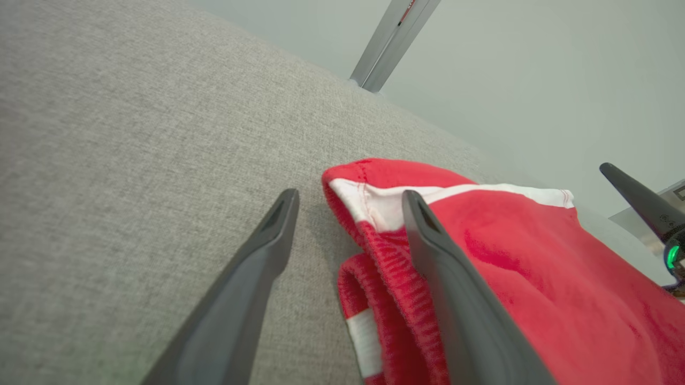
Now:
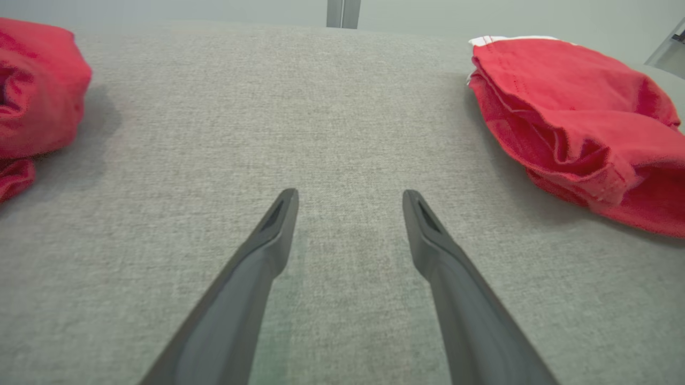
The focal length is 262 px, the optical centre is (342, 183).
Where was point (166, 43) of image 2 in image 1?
[146, 46]
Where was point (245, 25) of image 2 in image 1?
[274, 58]
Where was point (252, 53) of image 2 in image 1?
[269, 121]
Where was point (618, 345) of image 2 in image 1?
out of view
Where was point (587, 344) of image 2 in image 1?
out of view
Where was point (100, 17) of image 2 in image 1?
out of view
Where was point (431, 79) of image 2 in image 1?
hidden
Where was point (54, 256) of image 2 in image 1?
out of view
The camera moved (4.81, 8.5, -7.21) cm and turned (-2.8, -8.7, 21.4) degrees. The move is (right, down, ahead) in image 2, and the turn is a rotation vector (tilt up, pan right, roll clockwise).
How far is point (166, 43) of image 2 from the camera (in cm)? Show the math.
Match in image 1: (146, 46)
Lens distortion: too large to triangulate
Depth ≈ 23.2 cm
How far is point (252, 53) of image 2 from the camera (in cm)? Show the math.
Match in image 1: (269, 121)
Lens distortion: small
Corrected for the turn = (269, 121) rotated by (2.8, 8.7, -21.4) degrees = (290, 133)
Shift in y = 133 - 53 = 80 px
Pixels from centre = 133 - 183 = -50 px
Depth = (focal length × move down - pixels from centre × move ahead) / shift = (262 × 8.5 - (-50) × (-7.21)) / 80 = (2227 - 360.5) / 80 = 1866.5 / 80 = 23.3 cm
